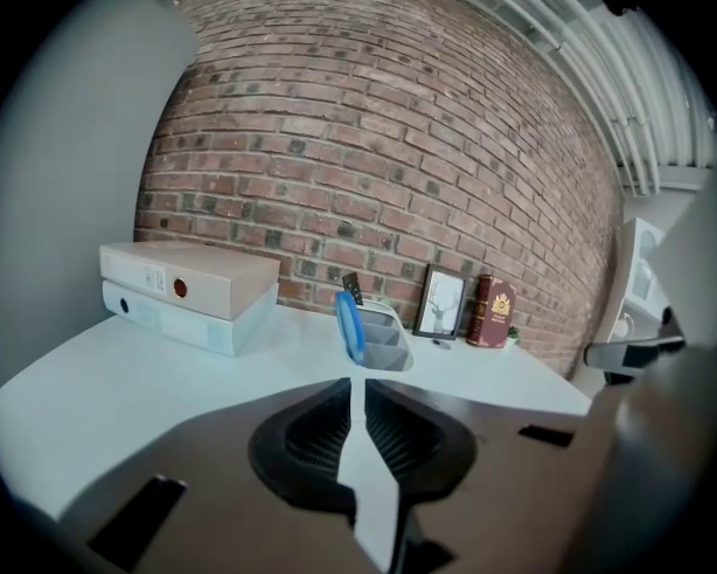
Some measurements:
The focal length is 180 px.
Checking point <395, 202> against point <237, 377>, the one with less depth is point <237, 377>.
Checking point <304, 445> against point <332, 291>, the one with less depth is point <304, 445>.
Checking point <395, 315> against point <357, 428>, the one with less depth is point <357, 428>.
Point <475, 258> has a depth from the camera of 50 cm.
The distance from point <395, 315> to point <237, 377> is 26 cm.
